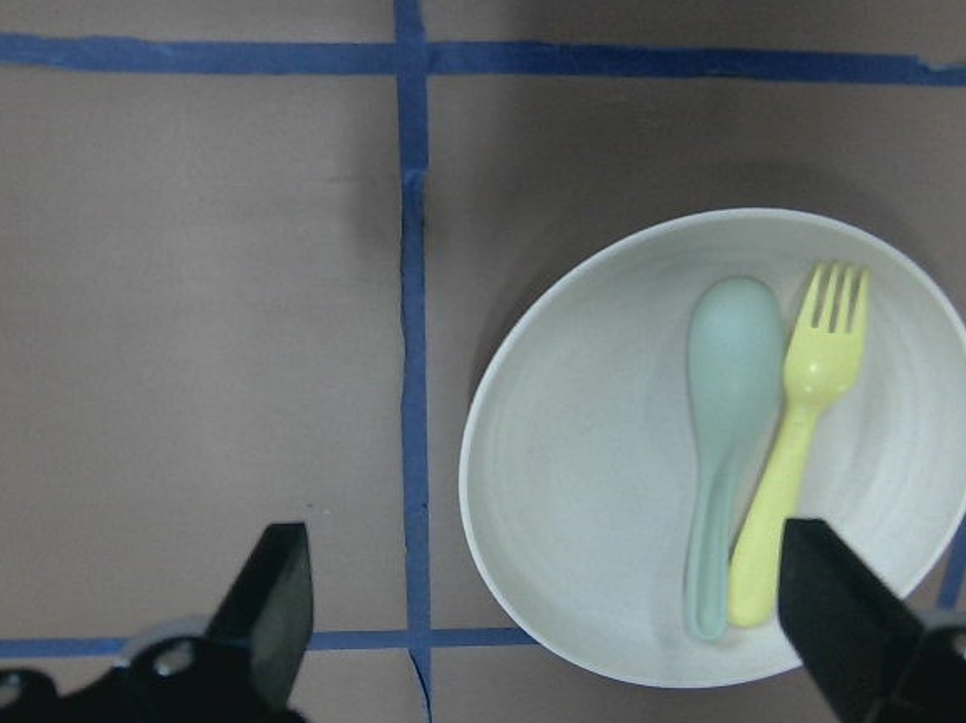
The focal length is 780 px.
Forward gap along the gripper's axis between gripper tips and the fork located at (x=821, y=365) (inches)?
5.2 inches.
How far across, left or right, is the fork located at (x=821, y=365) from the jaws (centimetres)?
Maybe 10.7 centimetres to the right.
